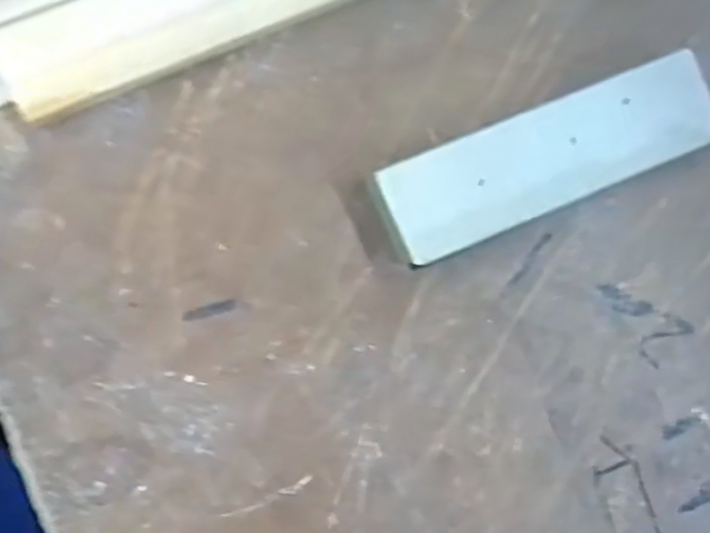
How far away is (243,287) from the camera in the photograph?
23.6 centimetres

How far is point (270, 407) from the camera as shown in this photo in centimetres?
23.8

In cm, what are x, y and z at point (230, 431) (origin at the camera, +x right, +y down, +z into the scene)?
(-3.9, 5.2, 23.7)

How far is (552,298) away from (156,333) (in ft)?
0.426

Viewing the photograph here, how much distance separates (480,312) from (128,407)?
11.7 cm

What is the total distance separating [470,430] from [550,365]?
35 mm

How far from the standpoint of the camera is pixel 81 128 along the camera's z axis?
22.3cm

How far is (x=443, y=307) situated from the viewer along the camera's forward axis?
0.248 metres

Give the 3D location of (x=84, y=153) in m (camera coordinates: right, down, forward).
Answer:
(-0.081, -0.034, 0.224)

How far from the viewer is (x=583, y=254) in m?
0.257

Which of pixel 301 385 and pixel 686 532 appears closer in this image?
pixel 301 385

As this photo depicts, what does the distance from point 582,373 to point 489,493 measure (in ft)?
0.168

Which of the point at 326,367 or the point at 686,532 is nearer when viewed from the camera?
the point at 326,367

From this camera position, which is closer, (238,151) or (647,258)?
(238,151)

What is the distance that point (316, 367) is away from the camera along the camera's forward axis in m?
0.241

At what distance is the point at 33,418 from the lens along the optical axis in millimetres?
224

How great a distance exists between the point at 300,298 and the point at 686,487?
0.152 metres

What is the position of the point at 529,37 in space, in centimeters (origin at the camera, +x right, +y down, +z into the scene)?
(5.7, -7.5, 25.0)

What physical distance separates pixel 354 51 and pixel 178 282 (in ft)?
0.300

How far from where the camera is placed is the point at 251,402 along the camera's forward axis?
0.238 metres

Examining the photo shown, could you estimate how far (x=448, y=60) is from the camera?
9.64 inches
